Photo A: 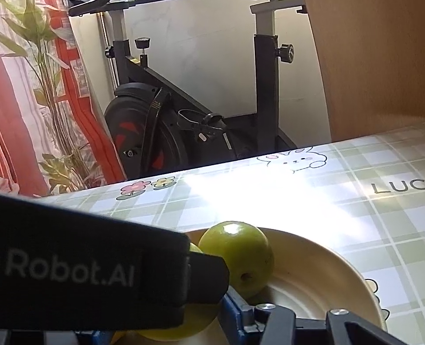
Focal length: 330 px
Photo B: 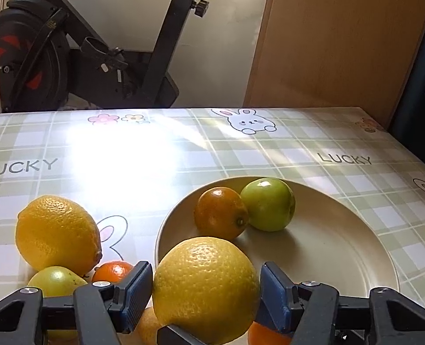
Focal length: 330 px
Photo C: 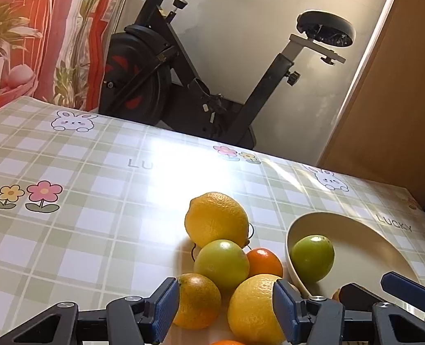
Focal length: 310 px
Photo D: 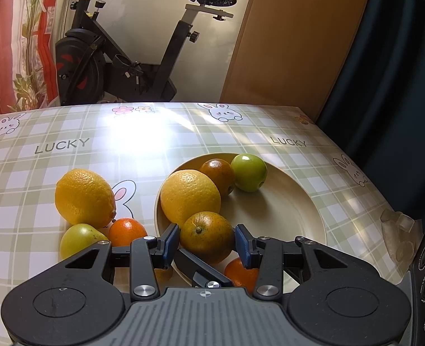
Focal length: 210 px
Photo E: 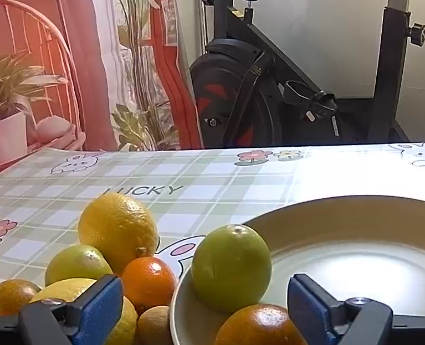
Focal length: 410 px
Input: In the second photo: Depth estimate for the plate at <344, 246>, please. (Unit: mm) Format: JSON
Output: {"value_mm": 270}
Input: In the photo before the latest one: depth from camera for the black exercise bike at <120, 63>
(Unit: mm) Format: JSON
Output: {"value_mm": 653}
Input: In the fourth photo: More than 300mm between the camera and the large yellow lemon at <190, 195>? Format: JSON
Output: {"value": false}
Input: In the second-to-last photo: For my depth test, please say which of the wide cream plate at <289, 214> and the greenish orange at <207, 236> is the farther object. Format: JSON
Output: {"value": "wide cream plate"}
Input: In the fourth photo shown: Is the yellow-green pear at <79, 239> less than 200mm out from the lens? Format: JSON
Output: {"value": true}
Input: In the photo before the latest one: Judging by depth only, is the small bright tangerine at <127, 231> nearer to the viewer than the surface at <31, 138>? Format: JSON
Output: {"value": true}
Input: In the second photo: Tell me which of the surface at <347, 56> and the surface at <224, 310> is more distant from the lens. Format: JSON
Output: {"value": "surface at <347, 56>"}
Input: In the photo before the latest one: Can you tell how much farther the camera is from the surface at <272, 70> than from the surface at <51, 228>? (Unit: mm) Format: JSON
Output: {"value_mm": 347}
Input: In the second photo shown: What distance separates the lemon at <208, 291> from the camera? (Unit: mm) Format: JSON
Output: {"value_mm": 127}
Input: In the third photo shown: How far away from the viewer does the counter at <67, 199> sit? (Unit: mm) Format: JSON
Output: {"value_mm": 292}
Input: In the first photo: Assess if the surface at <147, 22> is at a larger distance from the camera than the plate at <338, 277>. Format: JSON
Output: {"value": true}
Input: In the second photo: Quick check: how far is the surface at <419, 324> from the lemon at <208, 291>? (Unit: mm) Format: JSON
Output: {"value_mm": 82}
